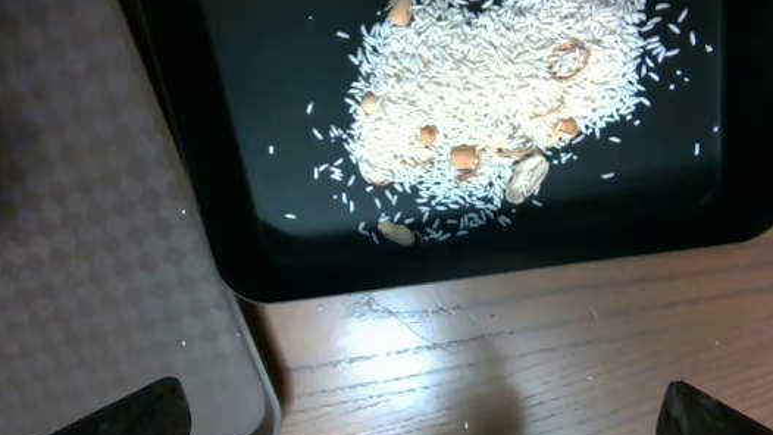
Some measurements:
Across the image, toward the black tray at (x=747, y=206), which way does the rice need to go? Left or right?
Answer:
right
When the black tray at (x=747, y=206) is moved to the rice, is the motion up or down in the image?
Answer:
up
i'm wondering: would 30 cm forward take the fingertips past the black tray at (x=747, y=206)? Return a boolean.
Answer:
true
